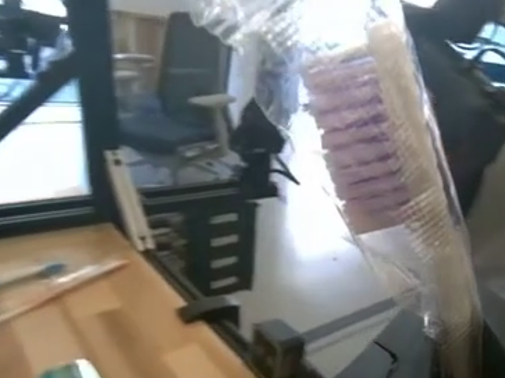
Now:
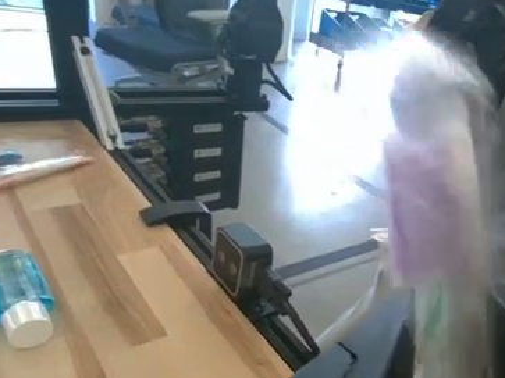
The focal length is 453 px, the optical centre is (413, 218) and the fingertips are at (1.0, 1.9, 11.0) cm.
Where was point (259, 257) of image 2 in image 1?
[293, 349]
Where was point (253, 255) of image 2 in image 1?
[288, 347]
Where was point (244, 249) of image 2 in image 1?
[280, 343]
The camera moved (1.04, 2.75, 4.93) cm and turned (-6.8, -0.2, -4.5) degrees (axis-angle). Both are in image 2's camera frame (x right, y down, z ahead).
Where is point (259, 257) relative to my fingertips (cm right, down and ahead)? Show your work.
In image 1: (293, 349)
Lens distortion: small
With the camera's turn undone = (293, 349) rotated by (6.8, 0.2, 4.5) degrees = (290, 283)
Shift in x = 290 − 259 = 31 px
Pixels from centre = 290 − 413 = -123 px
Depth = (focal length × move right − pixels from centre × move ahead) ÷ shift = (453 × 1.04 − (-123) × 4.93) ÷ 31 = (471.12 − (-606.39)) ÷ 31 = 1077.51 ÷ 31 = 34.8 cm
Right of the camera = (x − centre x) × depth ÷ focal length = (259 − 413) × 34.8 ÷ 453 = -11.8 cm
Down from the camera = (y − centre y) × depth ÷ focal length = (257 − 218) × 34.8 ÷ 453 = 3.0 cm
From the fingertips = (right, down, depth) − fingertips = (-11.8, 3.0, 34.8) − (1.0, 1.9, 11.0) = (-12.8, 1.1, 23.8) cm
Between the fingers? no
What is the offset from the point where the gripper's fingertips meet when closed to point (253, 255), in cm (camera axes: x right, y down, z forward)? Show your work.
In image 1: (288, 347)
Lens distortion: small
With the camera's turn undone = (288, 347) rotated by (6.8, 0.2, 4.5) degrees = (285, 281)
Shift in x = 285 − 253 = 32 px
Pixels from centre = 285 − 413 = -128 px
Depth = (focal length × move right − pixels from centre × move ahead) ÷ shift = (453 × 1.04 − (-128) × 4.93) ÷ 32 = (471.12 − (-631.04)) ÷ 32 = 1102.16 ÷ 32 = 34.4 cm
Right of the camera = (x − centre x) × depth ÷ focal length = (253 − 413) × 34.4 ÷ 453 = -12.2 cm
Down from the camera = (y − centre y) × depth ÷ focal length = (255 − 218) × 34.4 ÷ 453 = 2.8 cm
From the fingertips = (right, down, depth) − fingertips = (-12.2, 2.8, 34.4) − (1.0, 1.9, 11.0) = (-13.2, 0.9, 23.4) cm
Between the fingers? no
